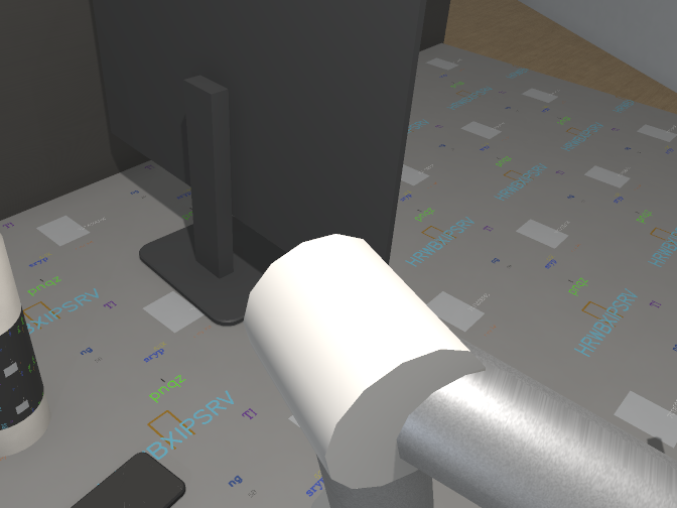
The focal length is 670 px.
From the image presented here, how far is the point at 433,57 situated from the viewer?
172.4 centimetres

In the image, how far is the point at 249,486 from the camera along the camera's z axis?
26.44 inches

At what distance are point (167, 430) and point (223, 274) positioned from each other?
0.861 ft

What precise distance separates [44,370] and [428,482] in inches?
21.64

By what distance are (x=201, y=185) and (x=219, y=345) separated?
205 millimetres

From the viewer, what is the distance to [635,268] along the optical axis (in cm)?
102.8

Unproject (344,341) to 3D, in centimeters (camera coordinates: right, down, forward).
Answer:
(0.2, 3.8, 29.2)

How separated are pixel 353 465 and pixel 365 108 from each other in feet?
1.335

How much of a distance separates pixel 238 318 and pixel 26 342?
27.9 centimetres

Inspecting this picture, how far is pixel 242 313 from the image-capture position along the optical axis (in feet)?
2.840

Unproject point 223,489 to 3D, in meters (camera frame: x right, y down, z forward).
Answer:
(-0.116, 0.236, 0.666)

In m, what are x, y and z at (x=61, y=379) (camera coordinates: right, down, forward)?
(-0.322, 0.146, 0.765)

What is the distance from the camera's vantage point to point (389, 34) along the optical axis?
0.581 metres

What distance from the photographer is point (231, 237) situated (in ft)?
2.950

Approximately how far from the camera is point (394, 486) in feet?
1.191

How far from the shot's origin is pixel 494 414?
29.9cm

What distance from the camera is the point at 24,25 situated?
36.07 inches
